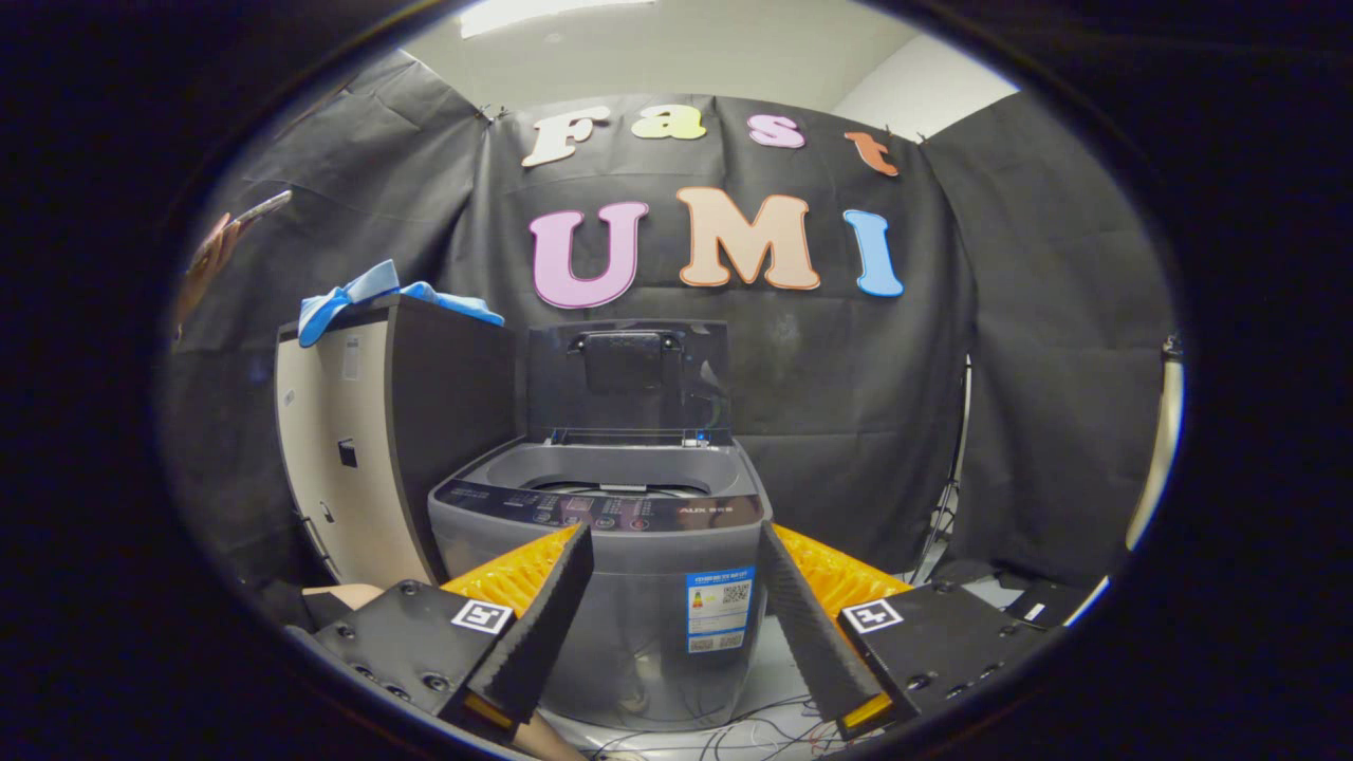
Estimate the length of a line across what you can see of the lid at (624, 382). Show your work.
Physical size ≈ 35.0 cm
Edges: (527, 382), (726, 382)
Apparent size = 726 - 527 = 199 px
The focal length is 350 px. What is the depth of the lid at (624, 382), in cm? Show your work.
Distance from the camera = focal length · physical size / apparent size = 350 · 35.0 / 199 = 61.6 cm
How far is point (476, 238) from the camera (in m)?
0.701
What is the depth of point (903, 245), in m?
0.761
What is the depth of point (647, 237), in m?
0.740
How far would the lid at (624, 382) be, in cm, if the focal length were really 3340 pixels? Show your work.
Distance from the camera = focal length · physical size / apparent size = 3340 · 35.0 / 199 = 587.4 cm
